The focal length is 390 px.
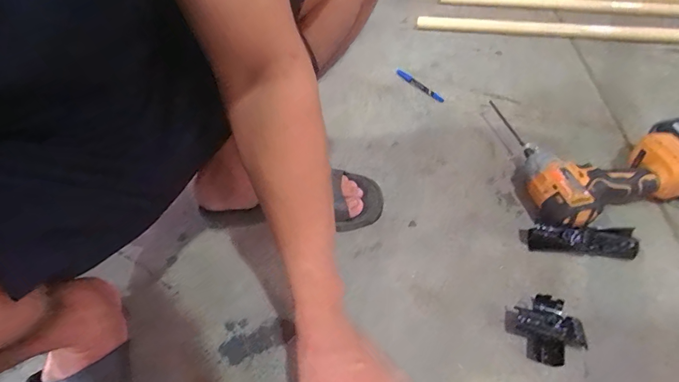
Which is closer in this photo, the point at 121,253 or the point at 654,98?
the point at 121,253

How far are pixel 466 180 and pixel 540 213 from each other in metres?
0.122

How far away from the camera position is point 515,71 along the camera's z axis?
34.02 inches

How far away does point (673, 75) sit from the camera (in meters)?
0.816

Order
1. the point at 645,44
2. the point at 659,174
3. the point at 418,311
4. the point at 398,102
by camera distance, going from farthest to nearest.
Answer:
the point at 645,44, the point at 398,102, the point at 659,174, the point at 418,311

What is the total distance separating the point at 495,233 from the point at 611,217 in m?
0.159

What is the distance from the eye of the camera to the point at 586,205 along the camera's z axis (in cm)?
52.1

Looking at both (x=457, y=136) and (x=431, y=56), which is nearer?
(x=457, y=136)

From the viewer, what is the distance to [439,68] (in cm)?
86.6

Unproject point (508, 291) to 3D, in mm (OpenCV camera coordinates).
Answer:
(220, 131, 512)

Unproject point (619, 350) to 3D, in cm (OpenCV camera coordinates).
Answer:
(32.6, 18.6, 45.9)

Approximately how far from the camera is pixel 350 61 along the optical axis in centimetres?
86.9

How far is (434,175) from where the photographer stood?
2.156ft

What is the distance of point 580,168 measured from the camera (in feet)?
1.891

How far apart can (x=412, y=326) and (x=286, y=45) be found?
35.5 centimetres

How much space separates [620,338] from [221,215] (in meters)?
0.550

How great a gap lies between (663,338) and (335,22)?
0.526m

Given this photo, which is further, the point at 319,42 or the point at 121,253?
the point at 121,253

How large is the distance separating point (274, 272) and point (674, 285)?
1.707 feet

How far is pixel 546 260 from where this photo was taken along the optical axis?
21.03 inches

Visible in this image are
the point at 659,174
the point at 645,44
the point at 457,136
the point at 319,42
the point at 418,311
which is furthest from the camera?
the point at 645,44

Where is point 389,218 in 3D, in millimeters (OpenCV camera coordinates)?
(77, 41, 599)

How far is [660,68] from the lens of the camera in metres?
0.842
